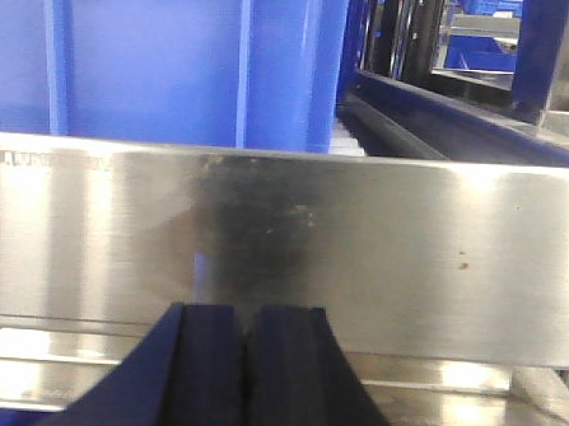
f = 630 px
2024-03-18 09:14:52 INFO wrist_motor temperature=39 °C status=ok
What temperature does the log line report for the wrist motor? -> 39 °C
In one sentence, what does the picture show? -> It shows a close view of a scuffed, shiny metal panel with blue panels and metal framework behind it and a dark gripper in front.
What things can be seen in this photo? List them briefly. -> Shiny metal front panel, blue panels, metal framework, dark gripper fingers
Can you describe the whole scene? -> A shiny, slightly marked metal panel runs across the whole view, with dark gripper fingers at the bottom edge in front of it. Behind it, blue panels stand at the upper left, and a dark rail and metal framework recede at the upper right.
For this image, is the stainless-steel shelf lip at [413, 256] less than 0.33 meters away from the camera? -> yes
